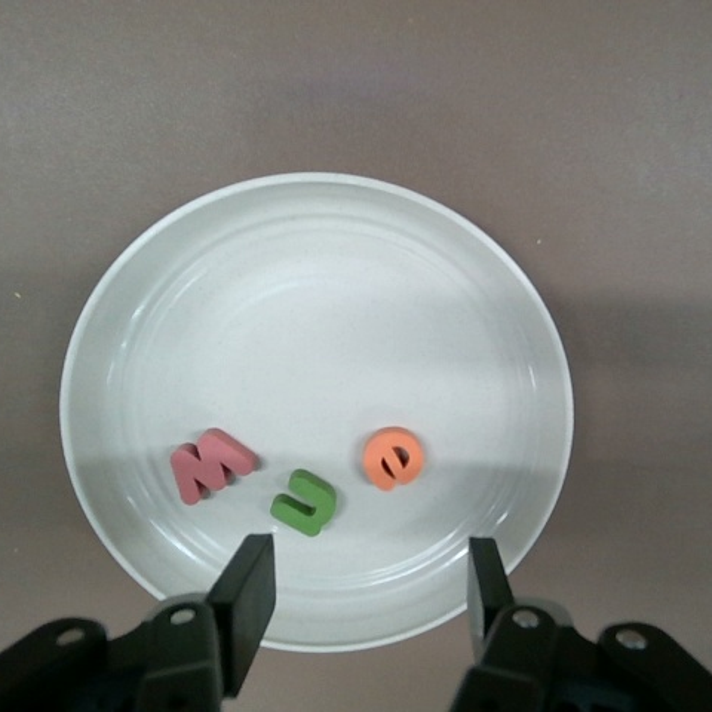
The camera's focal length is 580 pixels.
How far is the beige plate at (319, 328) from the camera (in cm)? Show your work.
Real size ≈ 19.6 cm
Opposite edges: (85, 307), (550, 512)
Apparent size = √((550 − 85)² + (512 − 307)²) = 508 px
Distance from the camera = focal length × real size / apparent size = 580 × 19.6 / 508 = 22.4 cm
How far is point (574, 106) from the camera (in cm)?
22.5
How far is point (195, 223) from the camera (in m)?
0.207
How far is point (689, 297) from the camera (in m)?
0.245
